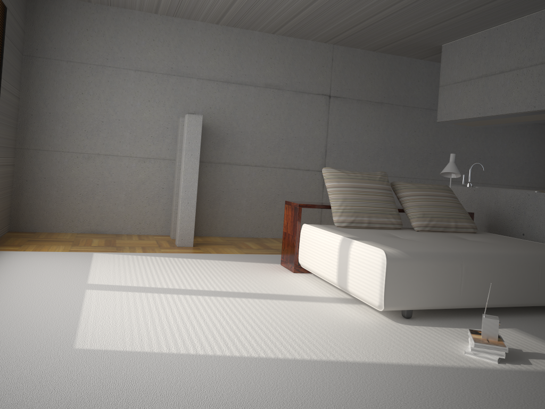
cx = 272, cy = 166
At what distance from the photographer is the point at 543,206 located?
5.33 metres

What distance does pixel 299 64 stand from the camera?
7408 millimetres

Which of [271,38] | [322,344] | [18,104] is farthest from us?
[271,38]

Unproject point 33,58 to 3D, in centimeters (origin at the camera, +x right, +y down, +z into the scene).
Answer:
(-315, -143, 620)

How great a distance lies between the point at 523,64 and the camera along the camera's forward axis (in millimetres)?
5720

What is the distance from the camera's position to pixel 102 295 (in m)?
3.55

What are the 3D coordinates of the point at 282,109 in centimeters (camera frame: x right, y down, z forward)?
(15, -89, 733)

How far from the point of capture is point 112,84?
6520 millimetres

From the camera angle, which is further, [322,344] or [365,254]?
[365,254]

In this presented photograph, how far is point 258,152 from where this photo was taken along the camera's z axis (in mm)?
7216

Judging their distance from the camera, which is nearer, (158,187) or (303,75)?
(158,187)

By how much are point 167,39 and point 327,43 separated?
99.5 inches

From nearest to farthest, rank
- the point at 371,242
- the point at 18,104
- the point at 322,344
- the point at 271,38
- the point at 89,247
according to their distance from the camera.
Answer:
the point at 322,344 < the point at 371,242 < the point at 89,247 < the point at 18,104 < the point at 271,38

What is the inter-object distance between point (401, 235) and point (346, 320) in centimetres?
135

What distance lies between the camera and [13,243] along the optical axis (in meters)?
5.36

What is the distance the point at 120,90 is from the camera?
655 cm

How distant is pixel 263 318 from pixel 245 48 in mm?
4794

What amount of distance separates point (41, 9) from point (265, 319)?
5.25 meters

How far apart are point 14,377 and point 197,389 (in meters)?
0.84

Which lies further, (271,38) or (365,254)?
(271,38)

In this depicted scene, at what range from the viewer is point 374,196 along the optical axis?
4.87 m

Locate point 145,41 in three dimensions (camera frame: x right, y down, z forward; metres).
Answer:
(-1.79, -1.77, 6.65)

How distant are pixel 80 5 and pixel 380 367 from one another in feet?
19.5
